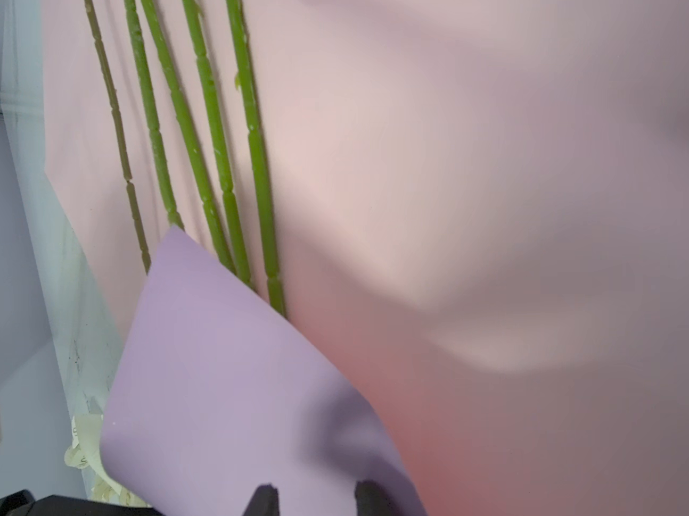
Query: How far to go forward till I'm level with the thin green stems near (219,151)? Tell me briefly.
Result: 3.6 inches along the approach axis.
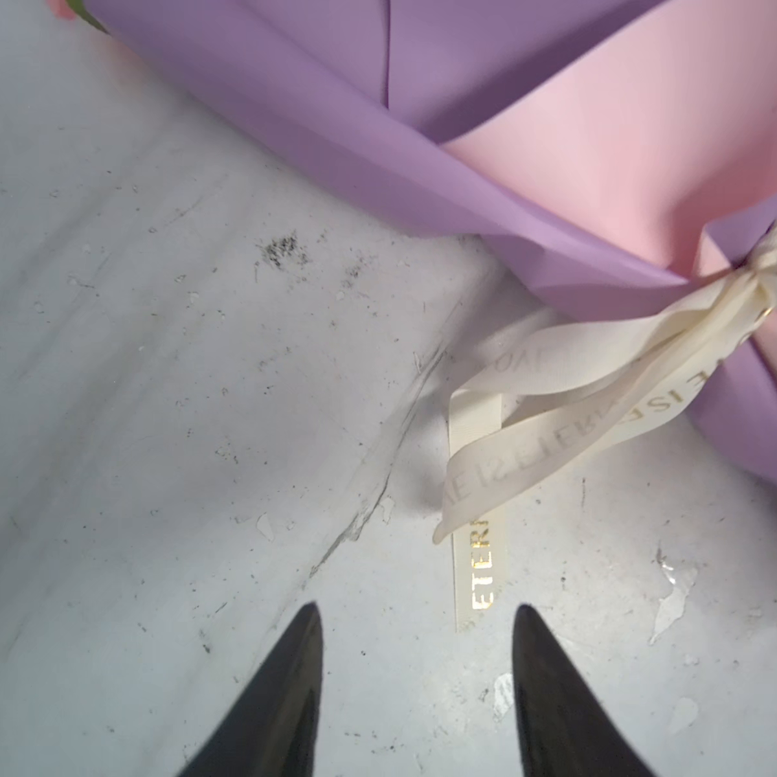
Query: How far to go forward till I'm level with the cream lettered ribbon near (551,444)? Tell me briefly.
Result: 3.0 inches along the approach axis.
